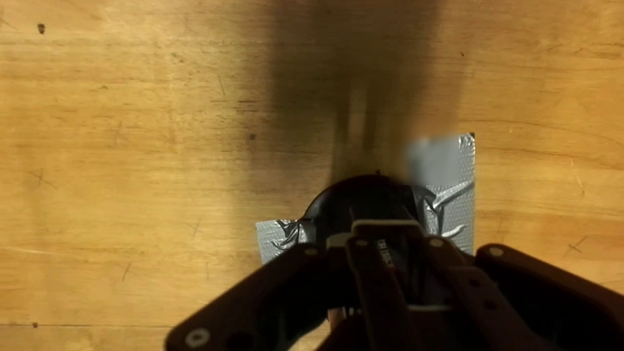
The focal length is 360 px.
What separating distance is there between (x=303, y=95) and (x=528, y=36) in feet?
0.50

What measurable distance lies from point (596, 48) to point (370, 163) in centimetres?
16.5

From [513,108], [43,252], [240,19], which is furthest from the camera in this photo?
[43,252]

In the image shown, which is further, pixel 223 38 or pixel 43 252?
pixel 43 252

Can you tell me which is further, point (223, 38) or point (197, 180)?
point (197, 180)

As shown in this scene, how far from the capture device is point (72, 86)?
232mm

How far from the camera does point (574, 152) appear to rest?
0.26 meters

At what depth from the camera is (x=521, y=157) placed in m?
0.26

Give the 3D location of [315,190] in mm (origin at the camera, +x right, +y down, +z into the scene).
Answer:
(1, 10, 263)

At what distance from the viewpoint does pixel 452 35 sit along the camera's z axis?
0.756 ft

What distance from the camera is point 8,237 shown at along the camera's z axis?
0.26 meters

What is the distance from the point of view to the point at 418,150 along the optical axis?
256 mm

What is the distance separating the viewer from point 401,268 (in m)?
0.14

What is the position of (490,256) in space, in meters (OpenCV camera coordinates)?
(0.058, 0.026, 0.117)

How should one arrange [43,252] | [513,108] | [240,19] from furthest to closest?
[43,252] > [513,108] > [240,19]

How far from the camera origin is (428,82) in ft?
0.79

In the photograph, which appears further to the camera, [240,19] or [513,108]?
[513,108]

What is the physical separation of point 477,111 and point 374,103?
0.238 feet

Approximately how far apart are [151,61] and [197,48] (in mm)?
31

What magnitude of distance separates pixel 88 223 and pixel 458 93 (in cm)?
28.0

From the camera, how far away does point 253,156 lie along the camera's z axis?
252mm

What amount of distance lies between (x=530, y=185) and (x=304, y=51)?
0.19 m

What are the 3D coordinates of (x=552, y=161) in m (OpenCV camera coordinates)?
(0.175, -0.012, 0.263)
